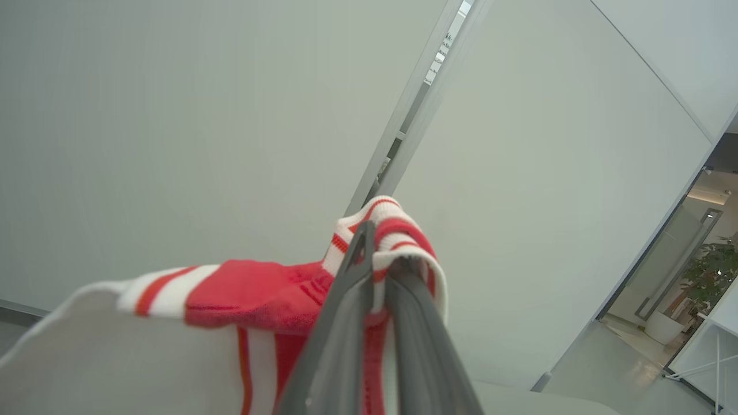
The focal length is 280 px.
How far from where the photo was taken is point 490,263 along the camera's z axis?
82.2 cm

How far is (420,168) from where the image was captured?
0.676m

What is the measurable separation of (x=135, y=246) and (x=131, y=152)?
0.201 metres

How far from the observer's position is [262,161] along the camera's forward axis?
1.931ft

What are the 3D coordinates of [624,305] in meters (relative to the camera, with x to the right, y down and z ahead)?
(3.367, 1.296, 3.607)

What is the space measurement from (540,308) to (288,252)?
844 mm

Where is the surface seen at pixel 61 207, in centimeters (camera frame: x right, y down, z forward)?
(-60.3, 0.1, 52.5)

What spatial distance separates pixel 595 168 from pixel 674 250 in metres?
4.157

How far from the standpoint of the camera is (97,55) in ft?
1.495

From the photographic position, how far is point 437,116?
2.101 feet

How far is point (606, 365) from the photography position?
224.4 cm

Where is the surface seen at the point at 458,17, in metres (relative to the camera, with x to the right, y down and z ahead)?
(0.187, -0.394, 0.578)

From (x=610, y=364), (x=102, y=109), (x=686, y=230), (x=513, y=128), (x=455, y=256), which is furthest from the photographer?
(x=686, y=230)

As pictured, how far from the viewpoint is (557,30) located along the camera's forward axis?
0.633 meters

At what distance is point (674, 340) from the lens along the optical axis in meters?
3.286

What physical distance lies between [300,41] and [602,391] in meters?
2.648

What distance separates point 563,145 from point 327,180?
24.82 inches

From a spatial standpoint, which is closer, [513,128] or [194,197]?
[194,197]

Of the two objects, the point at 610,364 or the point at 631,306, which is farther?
the point at 631,306

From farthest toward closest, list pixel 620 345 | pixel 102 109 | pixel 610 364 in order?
pixel 620 345, pixel 610 364, pixel 102 109

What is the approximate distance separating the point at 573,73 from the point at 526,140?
7.65 inches

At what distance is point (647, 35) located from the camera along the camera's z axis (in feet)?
2.256
